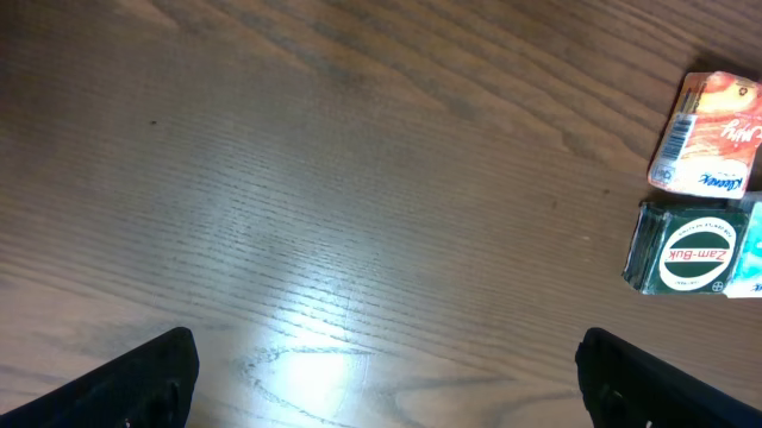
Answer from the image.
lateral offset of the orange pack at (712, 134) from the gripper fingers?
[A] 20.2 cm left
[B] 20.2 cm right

B

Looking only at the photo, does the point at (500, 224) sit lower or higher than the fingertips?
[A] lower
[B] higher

B

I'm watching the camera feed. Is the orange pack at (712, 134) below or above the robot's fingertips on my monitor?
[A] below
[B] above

B

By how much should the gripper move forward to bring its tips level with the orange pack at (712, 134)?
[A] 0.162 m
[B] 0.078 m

A

